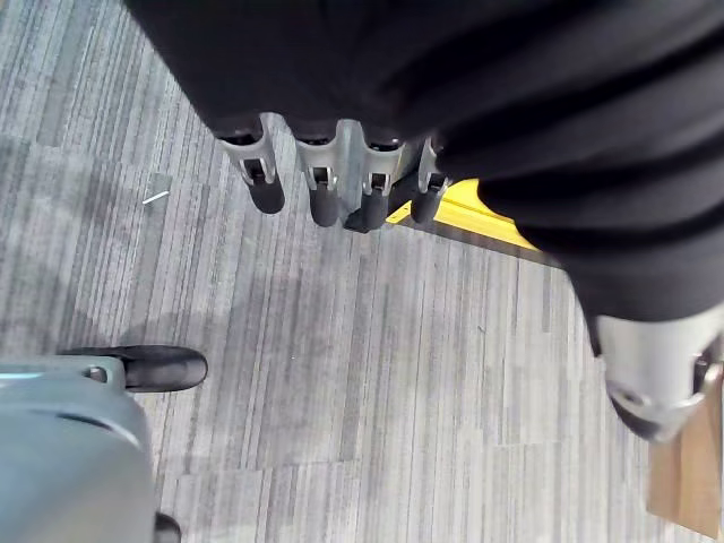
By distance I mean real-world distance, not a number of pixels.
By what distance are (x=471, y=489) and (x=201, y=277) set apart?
699mm

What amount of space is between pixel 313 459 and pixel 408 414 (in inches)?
8.03

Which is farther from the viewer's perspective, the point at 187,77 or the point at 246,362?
the point at 246,362

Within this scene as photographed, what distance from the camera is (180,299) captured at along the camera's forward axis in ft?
1.841

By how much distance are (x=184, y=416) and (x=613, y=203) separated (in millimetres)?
627

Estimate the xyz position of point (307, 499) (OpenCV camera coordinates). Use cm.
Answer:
(-10.9, 37.0, 63.0)

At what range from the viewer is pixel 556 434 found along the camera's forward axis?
2.951 ft

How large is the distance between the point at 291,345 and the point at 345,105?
58.2 centimetres

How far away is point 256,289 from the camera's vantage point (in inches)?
23.87

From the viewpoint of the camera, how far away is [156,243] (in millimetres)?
564

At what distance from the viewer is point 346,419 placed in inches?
26.17

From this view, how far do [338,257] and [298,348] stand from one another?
18.6 cm

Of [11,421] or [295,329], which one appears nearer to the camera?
[11,421]

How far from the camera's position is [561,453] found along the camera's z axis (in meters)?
0.904

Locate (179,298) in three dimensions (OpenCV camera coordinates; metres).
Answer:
(-0.299, 0.011, 0.561)

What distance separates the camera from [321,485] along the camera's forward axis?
641 millimetres

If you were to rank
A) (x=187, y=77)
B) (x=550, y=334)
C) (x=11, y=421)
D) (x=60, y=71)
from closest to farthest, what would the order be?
(x=187, y=77) → (x=11, y=421) → (x=60, y=71) → (x=550, y=334)

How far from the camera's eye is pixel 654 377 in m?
0.120

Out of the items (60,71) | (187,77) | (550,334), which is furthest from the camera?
(550,334)

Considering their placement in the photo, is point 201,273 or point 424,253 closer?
point 201,273

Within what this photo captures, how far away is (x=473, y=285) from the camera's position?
80.2cm

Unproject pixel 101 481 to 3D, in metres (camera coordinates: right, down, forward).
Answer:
(-0.106, 0.075, 0.140)
